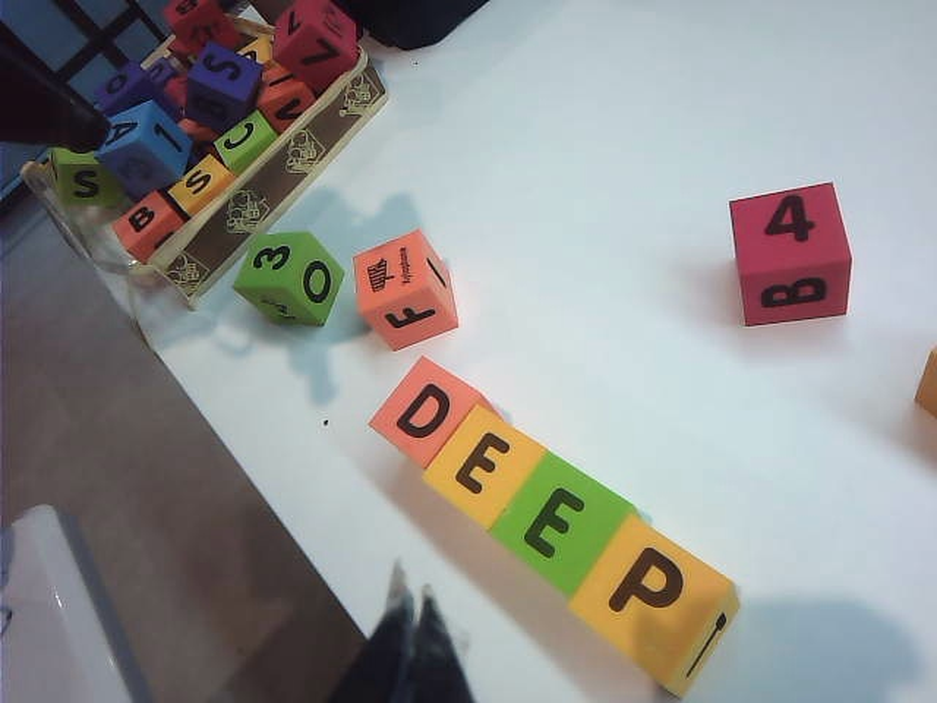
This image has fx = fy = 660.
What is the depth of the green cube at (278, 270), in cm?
47.6
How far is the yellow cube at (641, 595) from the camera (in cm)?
27.2
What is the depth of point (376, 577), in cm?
38.5
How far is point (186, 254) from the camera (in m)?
0.56
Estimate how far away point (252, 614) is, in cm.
125.5
